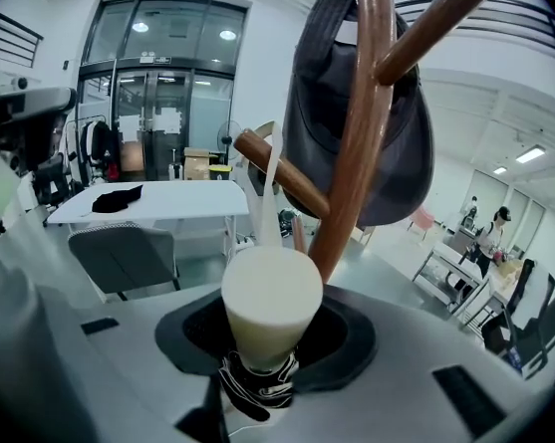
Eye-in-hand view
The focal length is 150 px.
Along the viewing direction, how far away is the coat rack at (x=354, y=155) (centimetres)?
10.7 centimetres from the camera.
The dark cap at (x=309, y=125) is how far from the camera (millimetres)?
It's roughly 144 millimetres from the lens.
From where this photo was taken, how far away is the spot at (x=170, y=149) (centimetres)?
Looks like 250.5 centimetres.
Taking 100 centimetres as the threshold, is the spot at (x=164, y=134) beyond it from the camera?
Yes.
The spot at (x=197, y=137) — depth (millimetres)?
It's roughly 2652 millimetres from the lens.
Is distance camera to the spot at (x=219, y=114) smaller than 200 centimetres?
No.
